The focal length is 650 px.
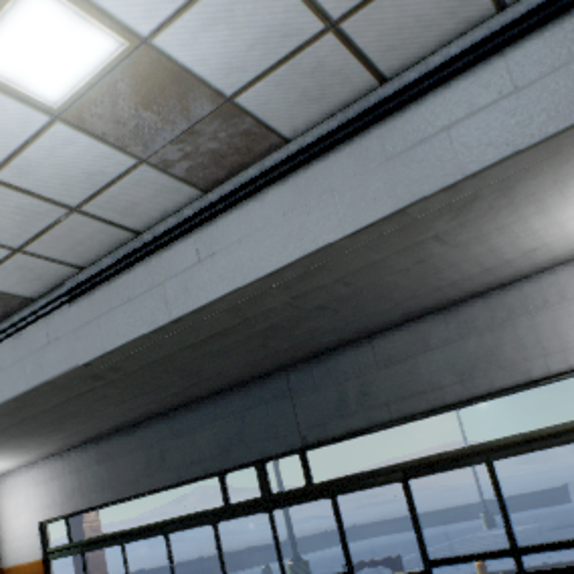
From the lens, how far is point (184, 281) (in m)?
6.16

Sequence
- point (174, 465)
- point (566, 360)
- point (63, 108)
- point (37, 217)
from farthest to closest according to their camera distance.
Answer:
point (174, 465)
point (566, 360)
point (37, 217)
point (63, 108)

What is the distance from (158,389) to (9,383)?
1.94 metres

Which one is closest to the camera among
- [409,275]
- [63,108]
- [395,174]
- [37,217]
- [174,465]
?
[63,108]

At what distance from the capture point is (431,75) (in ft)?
17.2

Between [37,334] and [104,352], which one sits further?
[37,334]

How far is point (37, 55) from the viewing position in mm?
4195

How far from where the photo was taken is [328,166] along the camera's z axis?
5.58 m

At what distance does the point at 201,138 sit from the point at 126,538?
718 centimetres

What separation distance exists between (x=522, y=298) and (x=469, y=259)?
131cm

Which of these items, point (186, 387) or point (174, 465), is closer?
point (186, 387)

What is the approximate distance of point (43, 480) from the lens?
1106cm

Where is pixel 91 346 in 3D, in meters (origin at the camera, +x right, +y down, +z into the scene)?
(-2.10, 0.65, 6.67)

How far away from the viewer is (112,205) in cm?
596

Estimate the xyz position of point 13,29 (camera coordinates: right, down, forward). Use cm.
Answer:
(-165, -150, 397)

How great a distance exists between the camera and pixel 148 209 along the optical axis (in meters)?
6.19

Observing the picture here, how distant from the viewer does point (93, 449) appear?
10.5 metres

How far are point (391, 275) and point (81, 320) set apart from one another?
324 cm

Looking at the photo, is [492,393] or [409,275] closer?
[409,275]

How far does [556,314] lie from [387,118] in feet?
10.7

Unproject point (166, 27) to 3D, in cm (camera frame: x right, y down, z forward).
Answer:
(-79, -158, 432)

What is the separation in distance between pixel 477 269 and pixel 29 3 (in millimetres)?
4786

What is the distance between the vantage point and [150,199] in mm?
6041
